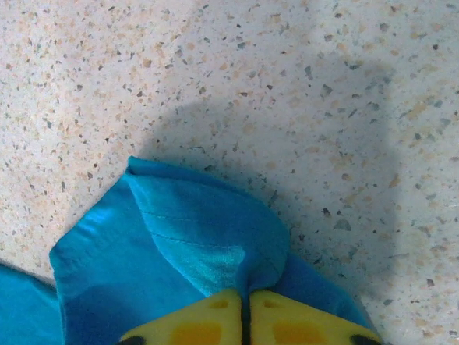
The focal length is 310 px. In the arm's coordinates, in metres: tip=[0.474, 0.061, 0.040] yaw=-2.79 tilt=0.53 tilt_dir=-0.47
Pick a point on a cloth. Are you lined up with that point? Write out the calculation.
Cloth: at (173, 236)
Where the gripper would land: (270, 275)
Gap right in the picture ~ -0.031 m
Gap up in the picture ~ 0.017 m
Picture right, in the arm's axes = (cos(yaw), sin(yaw)) = (cos(-2.79), sin(-2.79)) = (-0.939, -0.344)
Picture up, in the arm's axes = (-sin(yaw), cos(yaw)) = (0.344, -0.939)
Move = gap right * picture right + gap up * picture up = -0.031 * (-0.939, -0.344) + 0.017 * (0.344, -0.939) = (0.035, -0.005) m
Goal = tip + move = (0.474, 0.061) + (0.035, -0.005) = (0.509, 0.056) m
Length of the move = sqrt(0.035**2 + (-0.005)**2) = 0.035 m
Lined up (within 0.02 m)? 0.035 >= 0.02, so no
